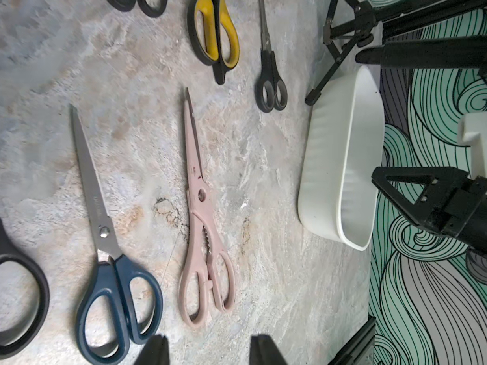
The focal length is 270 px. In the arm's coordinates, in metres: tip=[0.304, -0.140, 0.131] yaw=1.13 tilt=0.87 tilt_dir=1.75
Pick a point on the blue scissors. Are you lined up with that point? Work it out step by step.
Blue scissors: at (118, 269)
Spot straight below the gripper: (85, 275)
Gap right in the picture ≈ 0.019 m
Gap up in the picture ≈ 0.001 m
Picture right, in the arm's axes = (cos(yaw), sin(yaw)) = (cos(1.13), sin(1.13)) = (0.427, 0.904)
Picture up, in the arm's axes = (-sin(yaw), cos(yaw)) = (-0.904, 0.427)
Move = gap right × picture right + gap up × picture up = 0.019 × (0.427, 0.904) + 0.001 × (-0.904, 0.427) = (0.007, 0.018) m
New position = tip + move = (0.304, -0.140) + (0.007, 0.018) = (0.311, -0.122) m
Length of the move = √(0.007² + 0.018²) = 0.019 m
Lined up (within 0.02 m)? 0.019 < 0.02, so yes
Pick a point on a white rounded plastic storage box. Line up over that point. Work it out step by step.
White rounded plastic storage box: at (344, 140)
Spot straight below the gripper: (85, 275)
Gap right in the picture ≈ 0.303 m
Gap up in the picture ≈ 0.120 m
Picture right, in the arm's axes = (cos(yaw), sin(yaw)) = (cos(1.13), sin(1.13)) = (0.427, 0.904)
Picture up, in the arm's axes = (-sin(yaw), cos(yaw)) = (-0.904, 0.427)
Move = gap right × picture right + gap up × picture up = 0.303 × (0.427, 0.904) + 0.120 × (-0.904, 0.427) = (0.021, 0.325) m
New position = tip + move = (0.304, -0.140) + (0.021, 0.325) = (0.325, 0.185) m
Length of the move = √(0.021² + 0.325²) = 0.326 m
Lined up already (within 0.02 m)? 0.326 ≥ 0.02, so no
